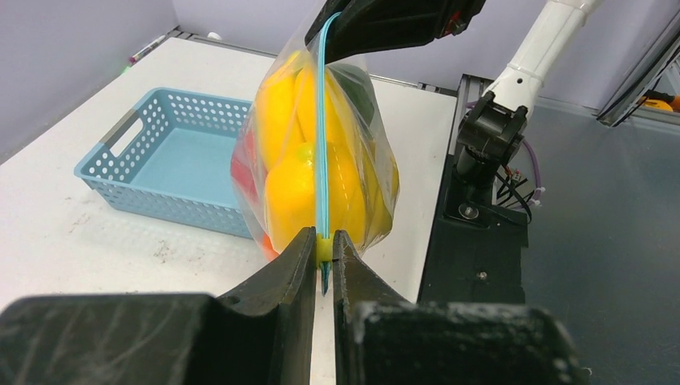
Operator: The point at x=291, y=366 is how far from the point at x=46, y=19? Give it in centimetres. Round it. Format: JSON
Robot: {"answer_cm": 82}
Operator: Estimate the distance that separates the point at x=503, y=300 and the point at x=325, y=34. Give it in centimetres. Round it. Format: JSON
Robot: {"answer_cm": 40}
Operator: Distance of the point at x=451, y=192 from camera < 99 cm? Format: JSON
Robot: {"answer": true}
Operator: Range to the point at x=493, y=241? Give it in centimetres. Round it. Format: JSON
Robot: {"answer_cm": 51}
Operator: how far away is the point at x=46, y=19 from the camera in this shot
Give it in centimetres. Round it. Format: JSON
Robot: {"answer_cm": 61}
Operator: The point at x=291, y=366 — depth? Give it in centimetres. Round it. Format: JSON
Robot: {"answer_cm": 7}
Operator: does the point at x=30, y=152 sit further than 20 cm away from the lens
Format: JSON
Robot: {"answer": true}
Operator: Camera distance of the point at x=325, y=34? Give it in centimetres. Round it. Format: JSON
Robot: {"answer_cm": 20}
